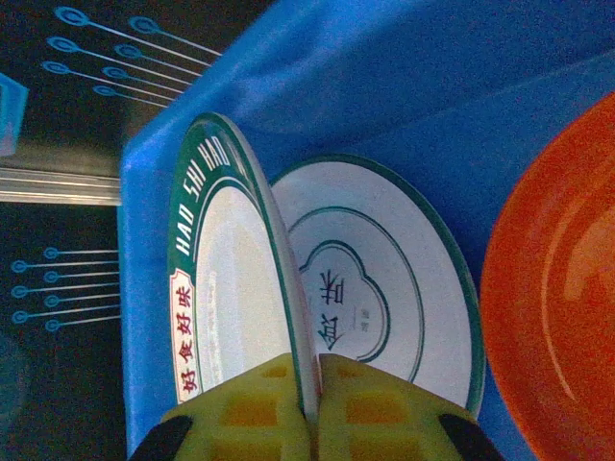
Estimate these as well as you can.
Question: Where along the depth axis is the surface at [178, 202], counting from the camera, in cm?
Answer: 18.7 centimeters.

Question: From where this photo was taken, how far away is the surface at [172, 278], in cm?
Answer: 21.0 centimeters.

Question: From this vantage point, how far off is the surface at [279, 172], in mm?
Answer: 249 millimeters.

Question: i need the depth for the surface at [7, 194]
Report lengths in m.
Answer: 0.535 meters.

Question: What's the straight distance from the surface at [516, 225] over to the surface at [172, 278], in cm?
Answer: 17.1 centimeters.

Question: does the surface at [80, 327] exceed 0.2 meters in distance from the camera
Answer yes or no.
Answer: Yes.

